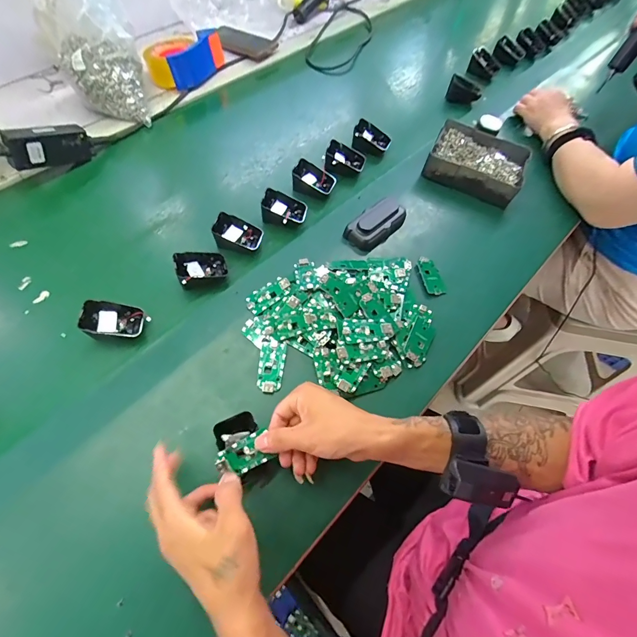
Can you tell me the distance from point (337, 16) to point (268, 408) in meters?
1.088

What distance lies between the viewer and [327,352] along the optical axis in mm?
454

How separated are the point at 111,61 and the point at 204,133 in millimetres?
183

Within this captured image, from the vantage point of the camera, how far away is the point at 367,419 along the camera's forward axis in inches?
14.04

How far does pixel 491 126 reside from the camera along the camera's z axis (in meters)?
0.700

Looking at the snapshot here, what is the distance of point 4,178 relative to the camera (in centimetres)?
57.4

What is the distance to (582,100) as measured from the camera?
2.566 ft

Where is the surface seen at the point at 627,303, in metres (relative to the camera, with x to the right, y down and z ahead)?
(0.625, -0.028, 0.751)

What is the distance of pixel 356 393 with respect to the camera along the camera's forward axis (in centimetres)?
44.4

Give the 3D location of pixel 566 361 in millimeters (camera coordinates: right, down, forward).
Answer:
(882, 156, 1311)

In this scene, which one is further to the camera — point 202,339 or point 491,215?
point 491,215

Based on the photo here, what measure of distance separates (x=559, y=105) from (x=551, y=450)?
2.268 ft

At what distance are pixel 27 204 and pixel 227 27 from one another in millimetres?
629

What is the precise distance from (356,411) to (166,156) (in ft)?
2.119

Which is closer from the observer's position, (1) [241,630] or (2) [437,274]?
(1) [241,630]

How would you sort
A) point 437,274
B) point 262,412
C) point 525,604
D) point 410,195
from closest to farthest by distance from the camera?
1. point 525,604
2. point 262,412
3. point 437,274
4. point 410,195

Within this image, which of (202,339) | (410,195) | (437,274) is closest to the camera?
(202,339)

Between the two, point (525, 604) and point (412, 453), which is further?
point (412, 453)

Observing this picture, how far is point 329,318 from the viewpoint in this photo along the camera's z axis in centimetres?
46.4

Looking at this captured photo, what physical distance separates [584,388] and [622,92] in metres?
0.966

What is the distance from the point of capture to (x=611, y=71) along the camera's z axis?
747mm

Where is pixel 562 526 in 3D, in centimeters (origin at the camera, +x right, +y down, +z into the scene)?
(19.4, 16.7, 29.2)

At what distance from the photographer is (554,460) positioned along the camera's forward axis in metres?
0.361
